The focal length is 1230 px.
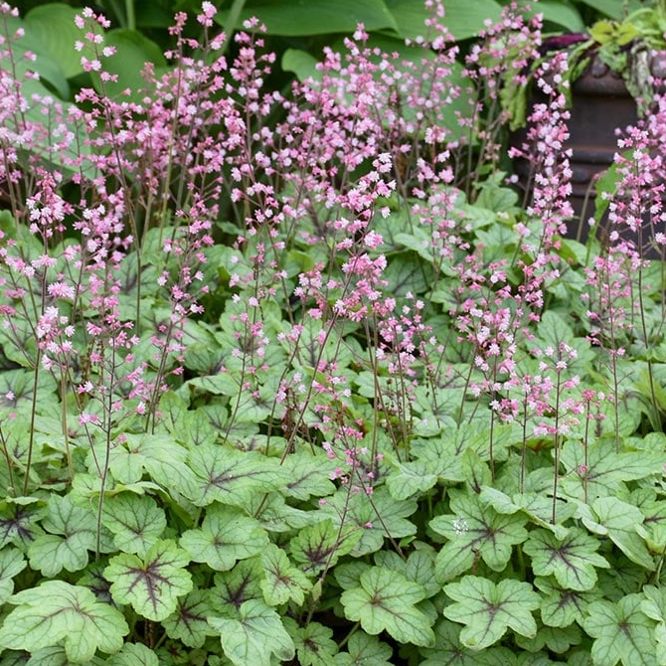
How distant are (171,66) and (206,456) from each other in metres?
2.24

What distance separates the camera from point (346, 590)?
7.64ft

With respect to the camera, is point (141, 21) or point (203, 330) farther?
point (141, 21)

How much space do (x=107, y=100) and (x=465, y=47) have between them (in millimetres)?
2548

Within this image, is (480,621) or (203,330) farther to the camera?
(203,330)

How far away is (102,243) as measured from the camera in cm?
267

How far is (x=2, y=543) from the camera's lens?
227cm

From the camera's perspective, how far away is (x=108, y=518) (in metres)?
2.25

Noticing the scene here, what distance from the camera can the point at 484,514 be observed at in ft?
7.64

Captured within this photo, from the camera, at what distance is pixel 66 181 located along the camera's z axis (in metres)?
3.92

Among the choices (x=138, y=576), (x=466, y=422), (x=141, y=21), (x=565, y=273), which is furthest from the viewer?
(x=141, y=21)

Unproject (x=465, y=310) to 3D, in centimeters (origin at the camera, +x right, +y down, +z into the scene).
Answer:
(32, -5, 300)

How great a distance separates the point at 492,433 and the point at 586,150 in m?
1.85

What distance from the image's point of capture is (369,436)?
264 centimetres

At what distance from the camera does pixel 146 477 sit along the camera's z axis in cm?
248

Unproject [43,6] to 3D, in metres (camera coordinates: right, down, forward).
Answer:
(-1.01, -1.14, 4.25)

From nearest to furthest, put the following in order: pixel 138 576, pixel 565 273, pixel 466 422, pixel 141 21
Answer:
pixel 138 576 < pixel 466 422 < pixel 565 273 < pixel 141 21

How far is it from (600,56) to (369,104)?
3.76 feet

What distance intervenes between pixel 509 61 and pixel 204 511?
223 cm

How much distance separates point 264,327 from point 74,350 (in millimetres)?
477

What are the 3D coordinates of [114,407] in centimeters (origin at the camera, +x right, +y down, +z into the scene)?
(-46, 16, 257)

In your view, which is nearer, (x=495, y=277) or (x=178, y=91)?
(x=495, y=277)

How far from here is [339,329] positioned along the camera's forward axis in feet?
9.65
